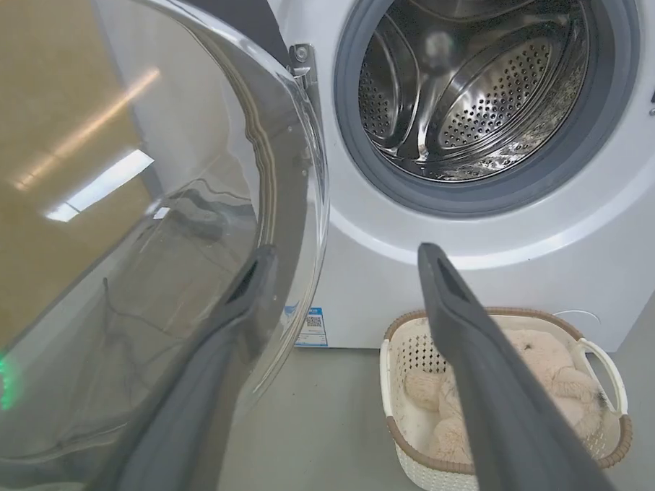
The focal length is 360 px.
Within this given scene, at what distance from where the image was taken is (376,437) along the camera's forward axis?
1.906 ft

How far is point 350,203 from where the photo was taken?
0.51 m

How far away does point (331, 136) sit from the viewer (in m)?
0.45

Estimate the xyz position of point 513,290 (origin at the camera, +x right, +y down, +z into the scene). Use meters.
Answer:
(0.293, 0.072, 0.539)

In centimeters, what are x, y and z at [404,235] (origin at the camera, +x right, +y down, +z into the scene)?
(11.6, -1.4, 52.7)

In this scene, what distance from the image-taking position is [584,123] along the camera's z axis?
0.40 meters

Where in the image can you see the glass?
(76,199)

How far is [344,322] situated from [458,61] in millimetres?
581

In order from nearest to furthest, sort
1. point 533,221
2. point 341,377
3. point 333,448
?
point 533,221
point 333,448
point 341,377

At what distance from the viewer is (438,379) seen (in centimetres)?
58.0

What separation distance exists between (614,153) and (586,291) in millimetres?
224

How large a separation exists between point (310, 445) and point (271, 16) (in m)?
0.60

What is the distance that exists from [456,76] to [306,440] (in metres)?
0.76

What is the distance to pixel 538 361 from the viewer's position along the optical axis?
1.557 ft

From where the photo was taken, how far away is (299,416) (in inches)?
24.79

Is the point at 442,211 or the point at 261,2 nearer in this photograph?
the point at 261,2

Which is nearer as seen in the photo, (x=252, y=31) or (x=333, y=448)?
(x=252, y=31)

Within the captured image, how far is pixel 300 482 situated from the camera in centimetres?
54.4
